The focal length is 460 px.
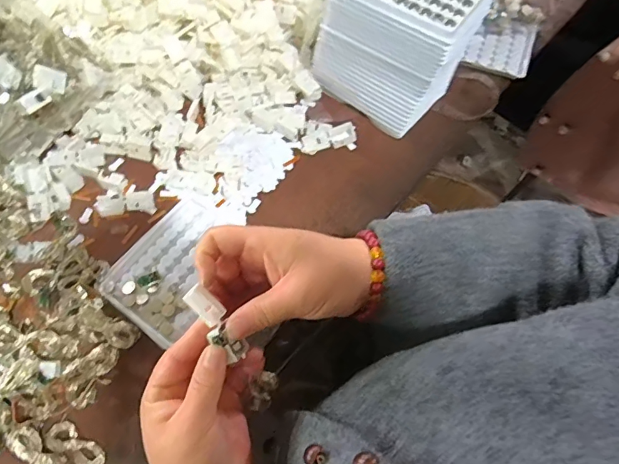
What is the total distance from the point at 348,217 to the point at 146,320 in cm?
22.9

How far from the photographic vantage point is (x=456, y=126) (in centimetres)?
56.0

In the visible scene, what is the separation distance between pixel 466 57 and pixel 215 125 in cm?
32.3

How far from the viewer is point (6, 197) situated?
1.352 feet

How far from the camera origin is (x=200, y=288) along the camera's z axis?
29.7 cm

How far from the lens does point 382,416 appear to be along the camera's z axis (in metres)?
0.29

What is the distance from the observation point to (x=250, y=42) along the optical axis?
53.5 centimetres

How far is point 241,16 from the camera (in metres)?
0.55

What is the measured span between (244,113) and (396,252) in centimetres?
28.7

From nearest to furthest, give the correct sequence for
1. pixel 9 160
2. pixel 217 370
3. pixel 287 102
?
1. pixel 217 370
2. pixel 9 160
3. pixel 287 102

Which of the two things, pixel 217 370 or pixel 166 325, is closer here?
pixel 217 370

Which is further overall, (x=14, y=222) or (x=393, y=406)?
(x=14, y=222)

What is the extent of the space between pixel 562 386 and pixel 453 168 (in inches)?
53.01

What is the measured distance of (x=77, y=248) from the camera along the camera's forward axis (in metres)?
0.41

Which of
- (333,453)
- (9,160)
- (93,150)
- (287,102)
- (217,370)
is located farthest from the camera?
(287,102)

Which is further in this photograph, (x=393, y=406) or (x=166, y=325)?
(x=166, y=325)

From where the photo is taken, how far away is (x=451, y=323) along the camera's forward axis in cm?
33.2

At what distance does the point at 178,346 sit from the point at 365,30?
350 millimetres

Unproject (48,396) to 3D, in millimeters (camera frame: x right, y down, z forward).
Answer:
(-220, 138, 352)

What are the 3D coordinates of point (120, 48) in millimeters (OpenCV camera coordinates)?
(-207, -197, 500)

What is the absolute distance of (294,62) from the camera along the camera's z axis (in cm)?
54.0

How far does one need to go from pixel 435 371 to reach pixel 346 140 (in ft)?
1.00

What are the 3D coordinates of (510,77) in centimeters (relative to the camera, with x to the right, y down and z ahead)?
(23.1, -17.8, 60.0)
